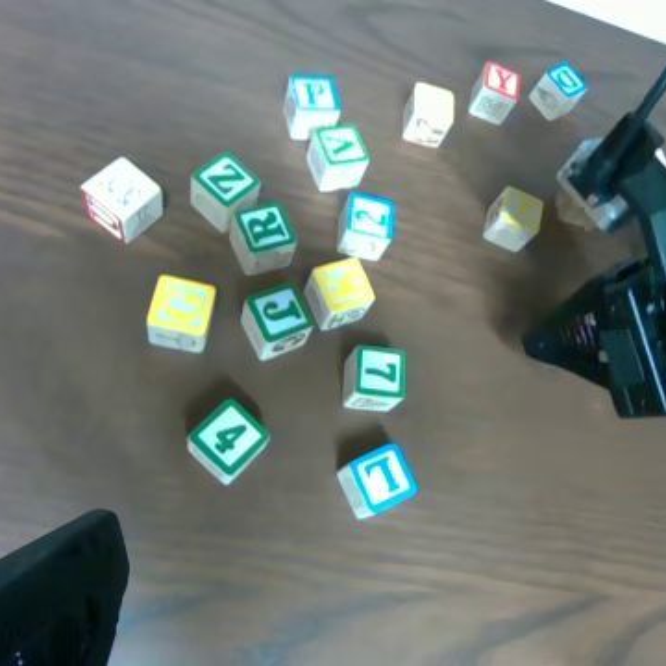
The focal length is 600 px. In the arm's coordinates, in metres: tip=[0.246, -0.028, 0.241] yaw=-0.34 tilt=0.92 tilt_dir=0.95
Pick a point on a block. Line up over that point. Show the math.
Block: pixel (121, 193)
Where the gripper would land: (242, 582)
Error right in the picture ~ -0.093 m
Error up in the picture ~ 0.198 m
Picture right, in the arm's axes = (cos(yaw), sin(yaw)) = (cos(-0.34), sin(-0.34)) = (0.943, -0.333)
Picture up, in the arm's axes = (-sin(yaw), cos(yaw)) = (0.333, 0.943)
Move = error right * picture right + error up * picture up = -0.093 * (0.943, -0.333) + 0.198 * (0.333, 0.943) = (-0.022, 0.218) m
Target = tip + move = (0.246, -0.028) + (-0.022, 0.218) = (0.224, 0.190) m
Distance to move = sqrt((-0.022)**2 + 0.218**2) = 0.219 m
Lined up already (within 0.02 m)? 0.219 >= 0.02, so no
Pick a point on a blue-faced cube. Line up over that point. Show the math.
Blue-faced cube: pixel (367, 213)
Where the gripper would land: (242, 582)
Error right in the picture ~ 0.047 m
Error up in the picture ~ 0.217 m
Picture right, in the arm's axes = (cos(yaw), sin(yaw)) = (cos(-0.34), sin(-0.34)) = (0.943, -0.333)
Picture up, in the arm's axes = (-sin(yaw), cos(yaw)) = (0.333, 0.943)
Move = error right * picture right + error up * picture up = 0.047 * (0.943, -0.333) + 0.217 * (0.333, 0.943) = (0.117, 0.189) m
Target = tip + move = (0.246, -0.028) + (0.117, 0.189) = (0.363, 0.161) m
Distance to move = sqrt(0.117**2 + 0.189**2) = 0.222 m
Lined up already (within 0.02 m)? 0.222 >= 0.02, so no
